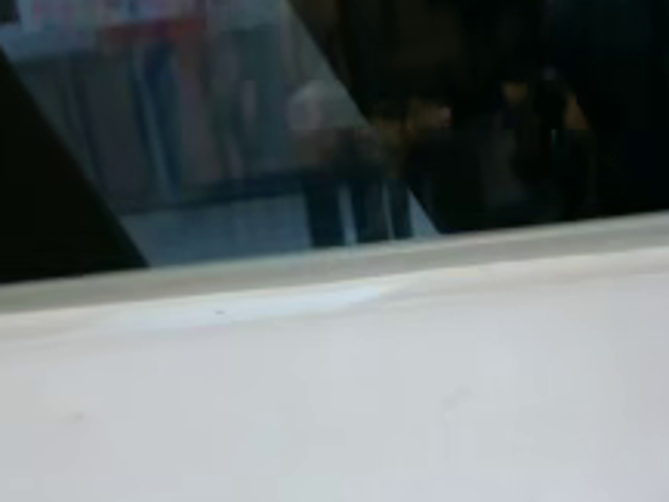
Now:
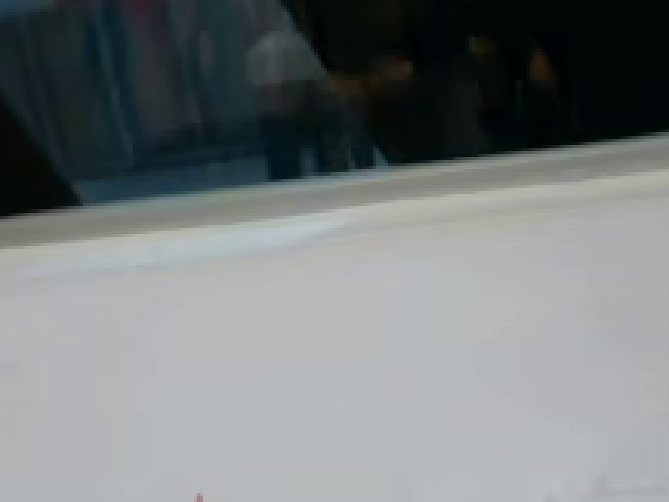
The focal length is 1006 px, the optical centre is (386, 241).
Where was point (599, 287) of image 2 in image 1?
[637, 354]
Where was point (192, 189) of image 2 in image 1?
[253, 254]
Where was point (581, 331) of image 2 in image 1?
[619, 394]
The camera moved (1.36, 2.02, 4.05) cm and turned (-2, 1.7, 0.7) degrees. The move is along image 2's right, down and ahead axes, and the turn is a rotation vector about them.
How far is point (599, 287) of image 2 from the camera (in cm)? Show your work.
Same point in image 1: (637, 354)
Lens distortion: small
Without the rotation = (637, 354) rotated by (2, -1.7, -0.7) degrees = (606, 315)
Disparity in y = 315 - 287 = 28 px
Pixels from centre = 315 - 241 = 74 px
Depth = (focal length · move down - pixels from centre · move ahead) / disparity = (1006 · 2.02 - 74 · 4.05) / 28 = (2032.12 - 299.7) / 28 = 1732.42 / 28 = 61.9 cm
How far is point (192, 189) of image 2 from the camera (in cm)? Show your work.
Same point in image 1: (253, 254)
Lens distortion: small
Without the rotation = (253, 254) rotated by (2, -1.7, -0.7) degrees = (222, 221)
Disparity in y = 221 - 189 = 32 px
Pixels from centre = 221 - 241 = -20 px
Depth = (focal length · move down - pixels from centre · move ahead) / disparity = (1006 · 2.02 - (-20) · 4.05) / 32 = (2032.12 - (-81)) / 32 = 2113.12 / 32 = 66.0 cm
